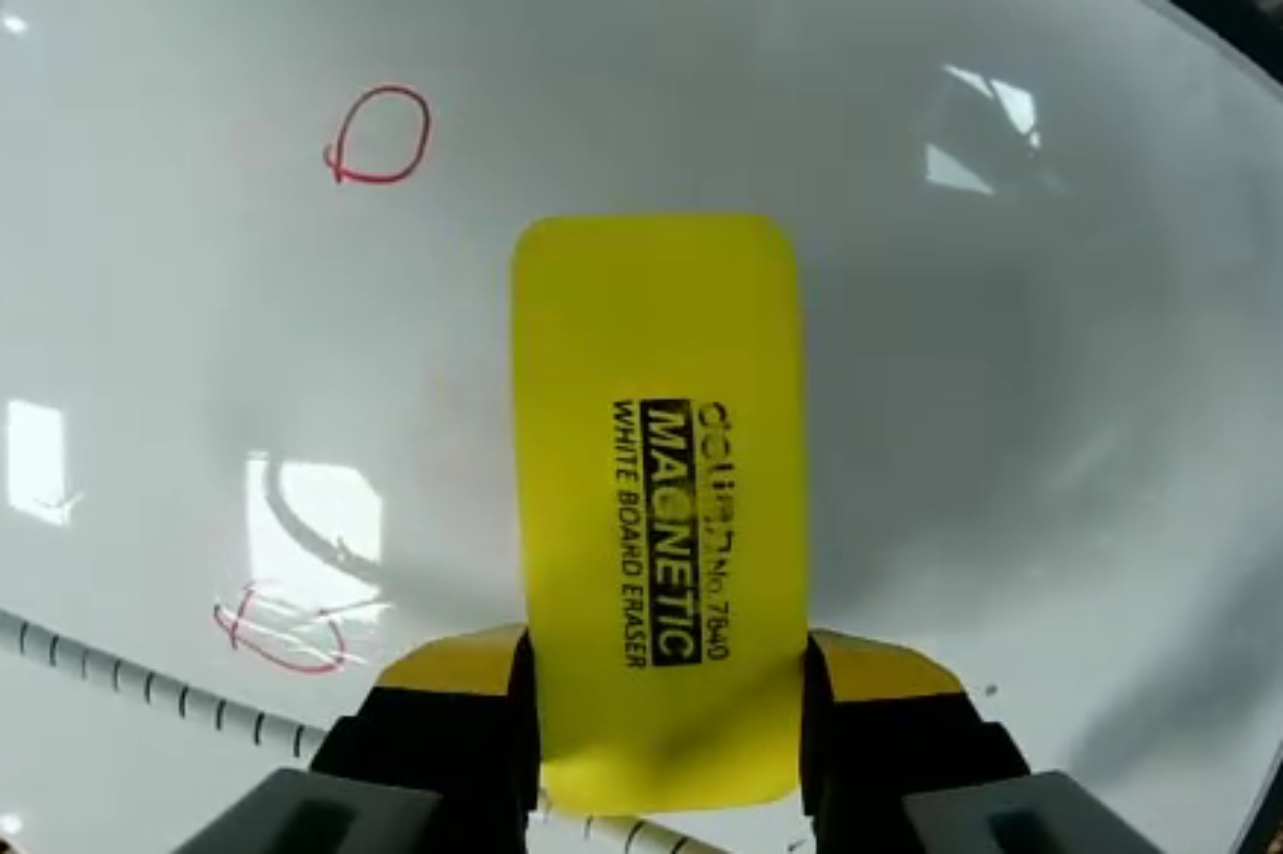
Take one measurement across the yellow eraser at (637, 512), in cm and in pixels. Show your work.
True size ≈ 4.4 cm
Edge pixels: (522, 518), (803, 505)
Size in pixels = √((803 − 522)² + (518 − 505)²) = 281 px
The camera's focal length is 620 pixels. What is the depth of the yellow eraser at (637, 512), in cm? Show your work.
Distance = focal length × true size / size in pixels = 620 × 4.4 / 281 = 9.7 cm
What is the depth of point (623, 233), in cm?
9.9
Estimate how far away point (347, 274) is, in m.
0.160
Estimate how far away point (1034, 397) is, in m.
0.173
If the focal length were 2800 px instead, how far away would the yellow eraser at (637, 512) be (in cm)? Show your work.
Distance = focal length × true size / size in pixels = 2800 × 4.4 / 281 = 43.8 cm
